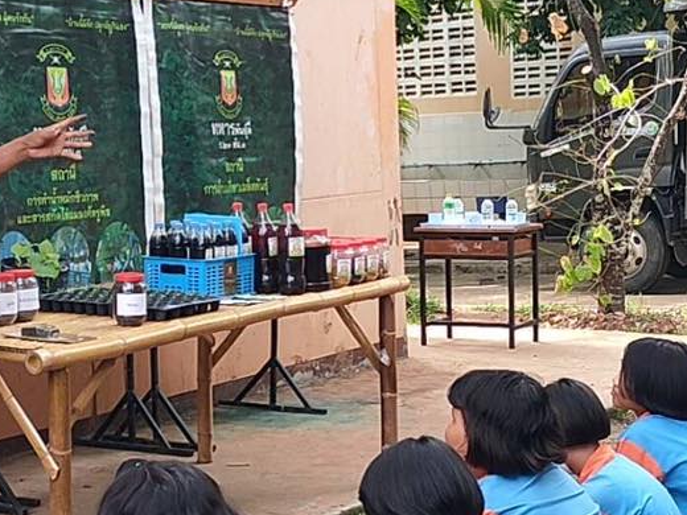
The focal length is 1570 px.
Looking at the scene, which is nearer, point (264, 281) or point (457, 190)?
point (264, 281)

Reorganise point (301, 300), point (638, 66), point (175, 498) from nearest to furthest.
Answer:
point (175, 498) → point (301, 300) → point (638, 66)

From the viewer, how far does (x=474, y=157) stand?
17936mm

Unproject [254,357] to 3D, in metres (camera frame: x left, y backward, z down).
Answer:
(0.47, -8.20, 0.52)

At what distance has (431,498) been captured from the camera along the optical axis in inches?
119

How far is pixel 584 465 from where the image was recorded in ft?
14.4

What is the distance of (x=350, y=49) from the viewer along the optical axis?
29.5ft

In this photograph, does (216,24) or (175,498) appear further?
(216,24)

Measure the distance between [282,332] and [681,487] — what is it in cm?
405

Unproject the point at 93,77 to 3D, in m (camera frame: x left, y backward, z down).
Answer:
(1.05, -6.57, -0.76)

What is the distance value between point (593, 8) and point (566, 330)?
20.1ft

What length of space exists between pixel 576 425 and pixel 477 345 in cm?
587

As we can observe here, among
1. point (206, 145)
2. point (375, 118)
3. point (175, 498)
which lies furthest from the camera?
point (375, 118)

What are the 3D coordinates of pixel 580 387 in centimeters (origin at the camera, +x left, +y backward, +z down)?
(-67, -443, 37)

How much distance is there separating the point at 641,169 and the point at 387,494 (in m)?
11.1

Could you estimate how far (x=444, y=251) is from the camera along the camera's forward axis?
386 inches

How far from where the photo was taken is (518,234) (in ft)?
31.6

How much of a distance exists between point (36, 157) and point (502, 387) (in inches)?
62.2

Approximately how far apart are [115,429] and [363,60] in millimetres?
2933

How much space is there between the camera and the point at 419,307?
1100 cm

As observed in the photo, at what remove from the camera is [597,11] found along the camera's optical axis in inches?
637

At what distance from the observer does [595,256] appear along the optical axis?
11485 millimetres

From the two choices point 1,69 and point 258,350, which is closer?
point 1,69
